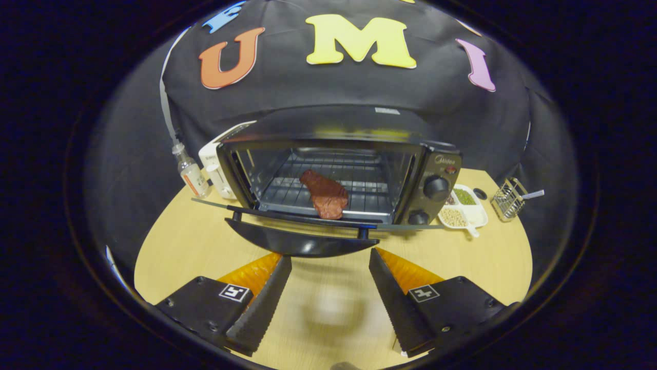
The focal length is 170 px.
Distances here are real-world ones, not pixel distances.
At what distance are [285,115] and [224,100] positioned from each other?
394 mm

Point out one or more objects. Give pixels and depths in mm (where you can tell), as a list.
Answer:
- rack (287,192): 313 mm
- bench (194,246)

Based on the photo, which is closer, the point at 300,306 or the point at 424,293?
the point at 424,293

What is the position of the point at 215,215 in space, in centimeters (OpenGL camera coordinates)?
(-28.8, -7.9, -32.2)

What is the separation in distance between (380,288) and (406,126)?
0.764 ft

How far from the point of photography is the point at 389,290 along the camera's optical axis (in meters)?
0.084

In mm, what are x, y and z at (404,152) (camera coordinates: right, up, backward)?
(80, 45, -170)

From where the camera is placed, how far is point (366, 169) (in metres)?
0.380

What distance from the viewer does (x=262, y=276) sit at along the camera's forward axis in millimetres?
94

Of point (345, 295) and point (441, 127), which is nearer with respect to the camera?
point (345, 295)

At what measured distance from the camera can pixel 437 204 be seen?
0.203m

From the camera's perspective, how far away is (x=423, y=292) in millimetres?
63

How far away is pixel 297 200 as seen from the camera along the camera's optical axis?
29.9 centimetres

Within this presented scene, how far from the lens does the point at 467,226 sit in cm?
25.0

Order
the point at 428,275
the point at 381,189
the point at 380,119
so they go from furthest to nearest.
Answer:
1. the point at 381,189
2. the point at 380,119
3. the point at 428,275

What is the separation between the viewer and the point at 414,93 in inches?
15.49

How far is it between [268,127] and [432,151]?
230 mm

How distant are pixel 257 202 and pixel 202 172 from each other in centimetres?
43.2
